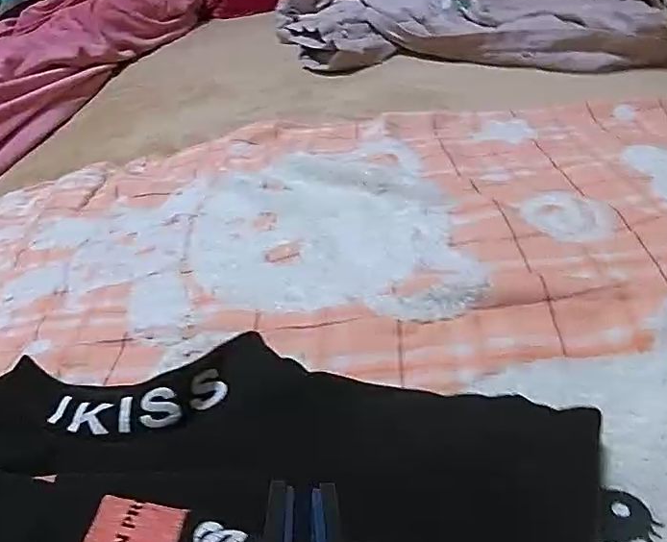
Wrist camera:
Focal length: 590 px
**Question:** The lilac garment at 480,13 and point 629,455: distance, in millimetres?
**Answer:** 763

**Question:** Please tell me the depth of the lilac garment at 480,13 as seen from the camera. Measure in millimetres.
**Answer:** 811

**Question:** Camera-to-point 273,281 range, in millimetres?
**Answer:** 362

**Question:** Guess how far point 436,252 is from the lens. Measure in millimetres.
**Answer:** 357

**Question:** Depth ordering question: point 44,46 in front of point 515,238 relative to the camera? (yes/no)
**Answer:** no

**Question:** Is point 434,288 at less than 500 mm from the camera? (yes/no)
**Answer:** yes

